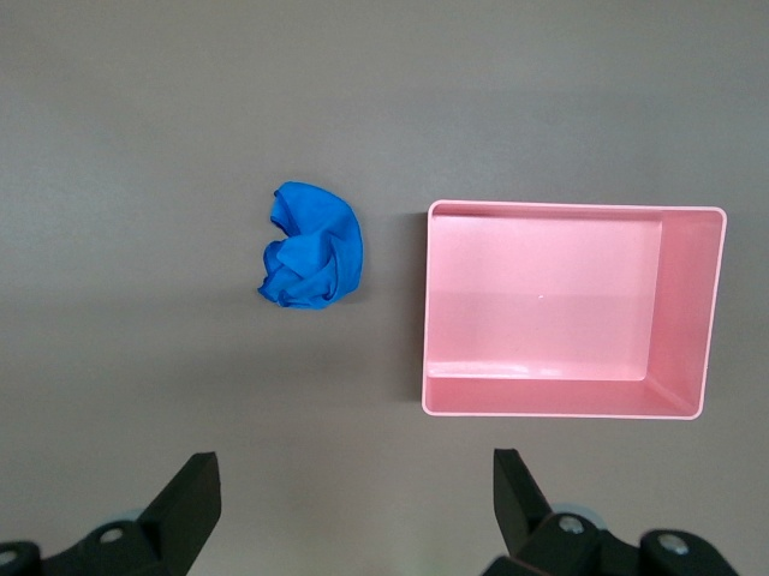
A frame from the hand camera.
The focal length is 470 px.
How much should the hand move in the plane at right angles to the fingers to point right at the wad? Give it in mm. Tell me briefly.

I'd say 75 mm left and 46 mm up.

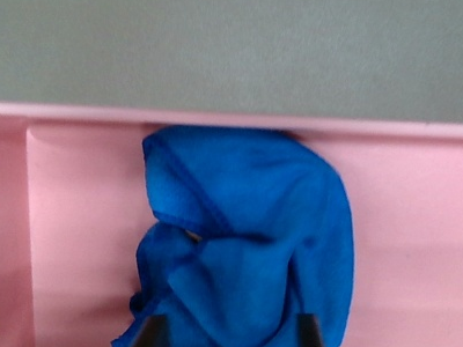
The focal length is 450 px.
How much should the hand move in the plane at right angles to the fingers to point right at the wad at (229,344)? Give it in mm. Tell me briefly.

I'd say 4 mm left and 30 mm down.

